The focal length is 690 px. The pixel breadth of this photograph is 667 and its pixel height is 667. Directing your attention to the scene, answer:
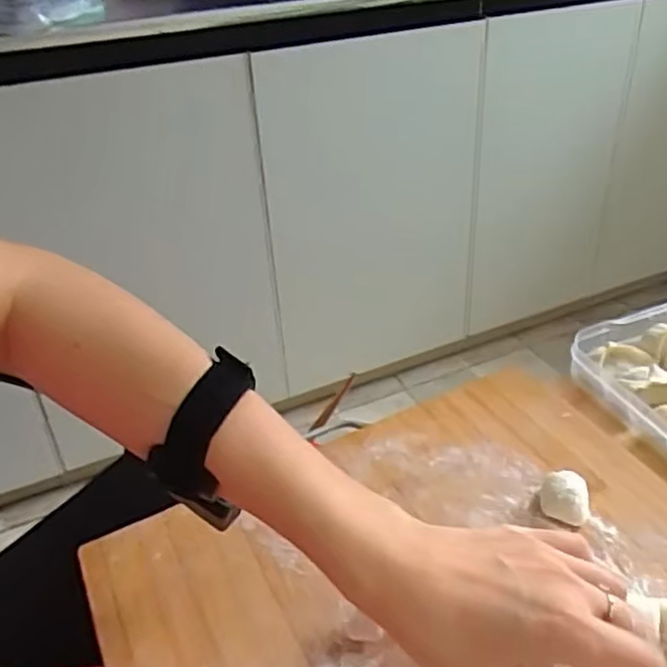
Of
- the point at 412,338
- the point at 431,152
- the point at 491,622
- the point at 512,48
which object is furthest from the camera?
the point at 412,338

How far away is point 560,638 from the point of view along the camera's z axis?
28.5 cm

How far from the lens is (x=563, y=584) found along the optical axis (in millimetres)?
298

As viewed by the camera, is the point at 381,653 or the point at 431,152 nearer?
the point at 381,653

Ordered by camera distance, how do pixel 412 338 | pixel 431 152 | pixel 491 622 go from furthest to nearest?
pixel 412 338
pixel 431 152
pixel 491 622

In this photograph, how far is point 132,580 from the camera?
417 mm

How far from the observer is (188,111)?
39.98 inches

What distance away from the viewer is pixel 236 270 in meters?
1.102

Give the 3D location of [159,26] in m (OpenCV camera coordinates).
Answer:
(-0.244, -0.432, 0.958)

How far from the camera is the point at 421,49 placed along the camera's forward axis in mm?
1157

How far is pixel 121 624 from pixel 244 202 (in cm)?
74.8

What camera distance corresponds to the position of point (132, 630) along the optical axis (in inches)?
15.43

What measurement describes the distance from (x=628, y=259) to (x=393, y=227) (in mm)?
606

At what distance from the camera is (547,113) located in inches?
56.25

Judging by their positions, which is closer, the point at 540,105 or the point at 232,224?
the point at 232,224

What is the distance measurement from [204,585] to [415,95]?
1114mm

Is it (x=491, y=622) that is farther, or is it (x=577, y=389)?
(x=577, y=389)

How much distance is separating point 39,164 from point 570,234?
4.147ft

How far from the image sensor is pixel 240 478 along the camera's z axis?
0.317 m

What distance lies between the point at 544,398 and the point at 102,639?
0.333 metres

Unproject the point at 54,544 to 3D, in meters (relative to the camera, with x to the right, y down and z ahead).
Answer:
(-0.217, 0.164, 0.556)

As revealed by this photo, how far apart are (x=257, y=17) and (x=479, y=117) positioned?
61.8 centimetres

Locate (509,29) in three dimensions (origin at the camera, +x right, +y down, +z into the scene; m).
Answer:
(0.306, -0.527, 1.163)
